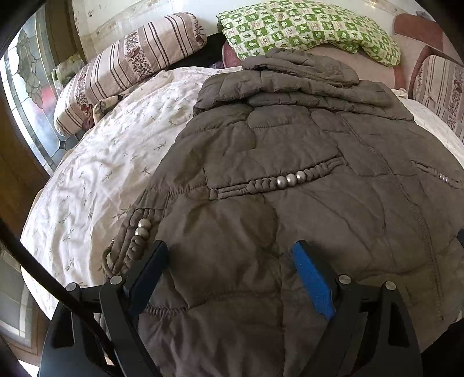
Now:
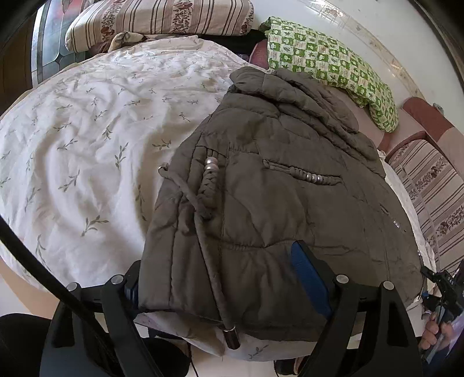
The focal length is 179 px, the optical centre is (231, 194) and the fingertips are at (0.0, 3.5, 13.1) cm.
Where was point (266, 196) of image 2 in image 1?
[187, 248]
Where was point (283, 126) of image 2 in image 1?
[249, 126]
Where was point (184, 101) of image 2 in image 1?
[150, 151]
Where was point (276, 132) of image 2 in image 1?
[233, 141]
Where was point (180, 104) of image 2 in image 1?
[146, 157]
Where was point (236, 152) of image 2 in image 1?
[175, 197]
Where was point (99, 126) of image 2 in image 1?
[86, 210]
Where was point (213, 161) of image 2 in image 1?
[142, 224]
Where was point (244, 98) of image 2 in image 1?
[201, 117]
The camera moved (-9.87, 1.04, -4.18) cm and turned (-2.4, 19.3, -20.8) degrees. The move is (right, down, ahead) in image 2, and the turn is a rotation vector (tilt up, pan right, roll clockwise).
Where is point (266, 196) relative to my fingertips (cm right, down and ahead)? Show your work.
In image 1: (187, 248)
Lens distortion: small
Corrected for the turn = (187, 248) rotated by (2.4, -19.3, 20.8) degrees = (97, 214)
Disparity in x = 97 - 266 = -169 px
Pixels from centre = 97 - 231 = -134 px
Depth = (focal length * move right - pixels from centre * move ahead) / disparity = (179 * (-9.87) - (-134) * (-4.18)) / (-169) = (-1766.73 - 560.12) / (-169) = -2326.85 / (-169) = 13.8 cm
Right of the camera = (x - centre x) * depth / focal length = (266 - 231) * 13.8 / 179 = 2.7 cm
Down from the camera = (y - centre y) * depth / focal length = (196 - 194) * 13.8 / 179 = 0.2 cm
From the fingertips = (right, down, depth) - fingertips = (2.7, 0.2, 13.8) - (0.0, 3.5, 13.1) = (2.7, -3.3, 0.7) cm
Between the fingers? no
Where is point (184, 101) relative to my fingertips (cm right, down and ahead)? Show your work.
In image 1: (150, 151)
Lens distortion: large, but it mostly cancels out here
Corrected for the turn = (150, 151) rotated by (2.4, -19.3, 20.8) degrees = (90, 87)
Disparity in x = 90 - 184 = -94 px
Pixels from centre = 90 - 231 = -141 px
Depth = (focal length * move right - pixels from centre * move ahead) / disparity = (179 * (-9.87) - (-141) * (-4.18)) / (-94) = (-1766.73 - 589.38) / (-94) = -2356.11 / (-94) = 25.1 cm
Right of the camera ~ -7.4 cm
Down from the camera ~ -14.8 cm
From the fingertips = (right, down, depth) - fingertips = (-7.4, -14.8, 25.1) - (0.0, 3.5, 13.1) = (-7.4, -18.3, 12.0) cm
Between the fingers? no
